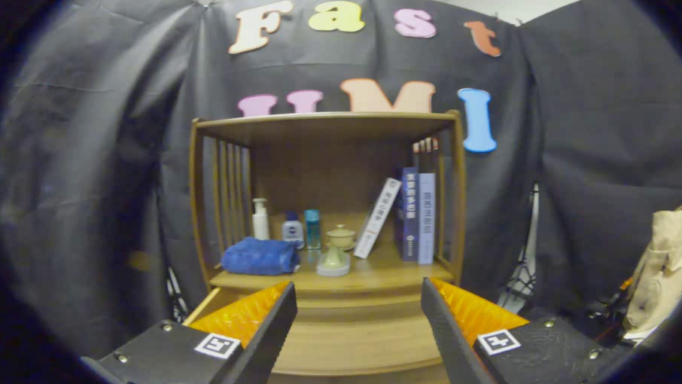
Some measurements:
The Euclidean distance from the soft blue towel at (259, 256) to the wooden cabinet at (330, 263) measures 16.4 centimetres.
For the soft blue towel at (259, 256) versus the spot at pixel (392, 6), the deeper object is the spot at pixel (392, 6).
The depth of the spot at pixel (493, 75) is 83.8 centimetres.
